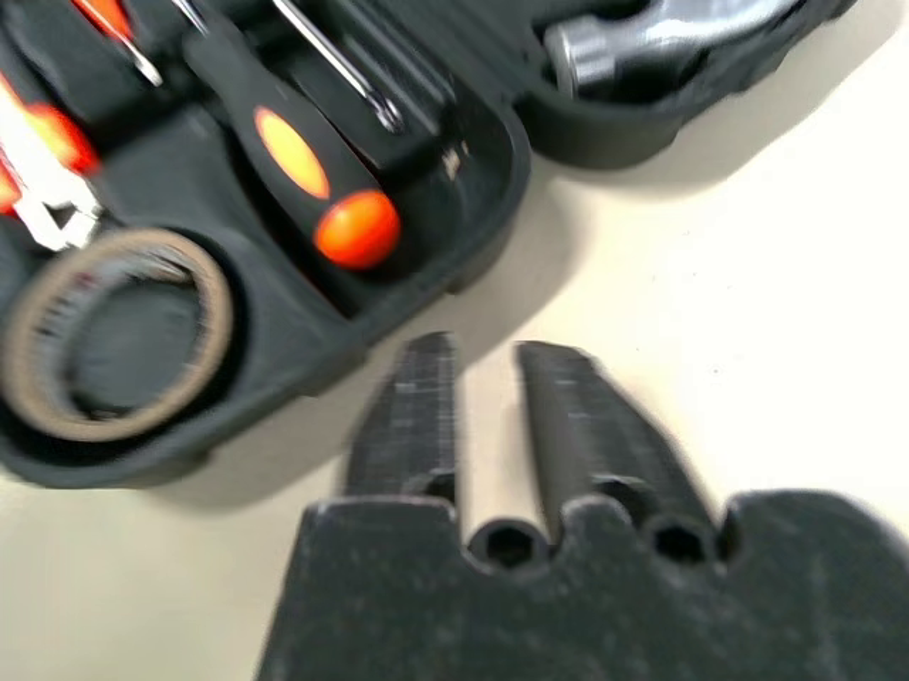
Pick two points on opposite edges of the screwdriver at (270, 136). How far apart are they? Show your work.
Actual span ≈ 2.2 cm
Edges: (247, 155), (310, 104)
Apparent span = √((310 − 247)² + (155 − 104)²) = 81 px
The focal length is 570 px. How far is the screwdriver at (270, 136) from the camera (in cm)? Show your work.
Depth = focal length × actual span ÷ apparent span = 570 × 2.2 ÷ 81 = 15.5 cm
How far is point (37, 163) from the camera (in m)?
0.152
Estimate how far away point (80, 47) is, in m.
0.164
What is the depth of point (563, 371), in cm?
9.4
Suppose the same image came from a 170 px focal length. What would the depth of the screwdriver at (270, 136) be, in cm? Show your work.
Depth = focal length × actual span ÷ apparent span = 170 × 2.2 ÷ 81 = 4.6 cm
